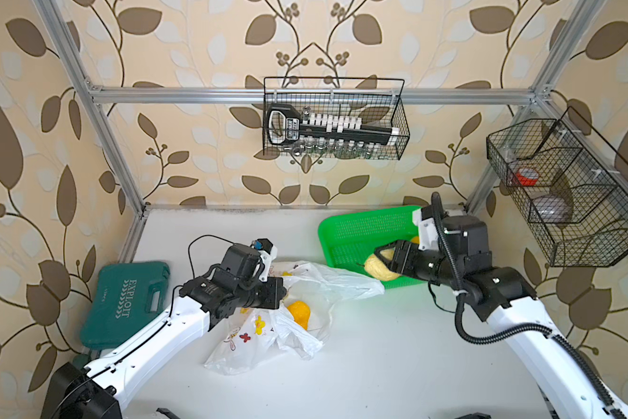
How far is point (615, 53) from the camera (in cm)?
73.2
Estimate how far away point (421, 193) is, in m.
1.212
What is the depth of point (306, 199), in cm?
126.2
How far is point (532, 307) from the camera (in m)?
0.496
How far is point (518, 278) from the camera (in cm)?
52.6
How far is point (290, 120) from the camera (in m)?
0.843
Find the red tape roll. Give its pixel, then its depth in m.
(527, 176), 0.828 m
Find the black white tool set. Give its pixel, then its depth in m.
(287, 124), 0.855 m
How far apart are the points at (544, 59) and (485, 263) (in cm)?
67.2
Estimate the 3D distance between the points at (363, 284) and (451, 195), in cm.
63.1
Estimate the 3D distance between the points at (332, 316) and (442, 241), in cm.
40.0
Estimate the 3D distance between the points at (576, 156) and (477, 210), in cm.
48.1
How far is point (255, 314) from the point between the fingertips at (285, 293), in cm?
8.4
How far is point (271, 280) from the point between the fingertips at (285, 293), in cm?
10.8
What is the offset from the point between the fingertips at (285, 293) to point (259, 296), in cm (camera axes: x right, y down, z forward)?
-5.4, -1.0, -11.6
